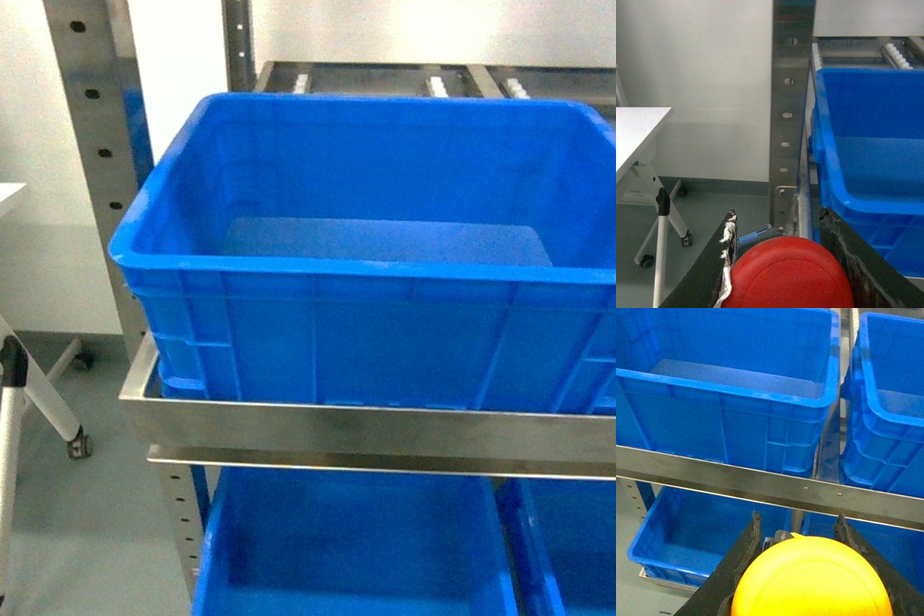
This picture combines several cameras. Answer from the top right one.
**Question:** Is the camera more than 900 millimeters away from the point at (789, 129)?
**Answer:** no

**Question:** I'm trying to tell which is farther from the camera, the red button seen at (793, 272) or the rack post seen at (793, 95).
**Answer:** the rack post

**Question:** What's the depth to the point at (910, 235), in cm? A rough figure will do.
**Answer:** 30 centimeters

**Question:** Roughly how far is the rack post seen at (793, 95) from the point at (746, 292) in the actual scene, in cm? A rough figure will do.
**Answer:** 32 centimeters

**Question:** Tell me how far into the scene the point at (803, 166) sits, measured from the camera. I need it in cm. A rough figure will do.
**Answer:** 48 centimeters

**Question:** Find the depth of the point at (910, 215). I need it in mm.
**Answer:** 261 millimeters

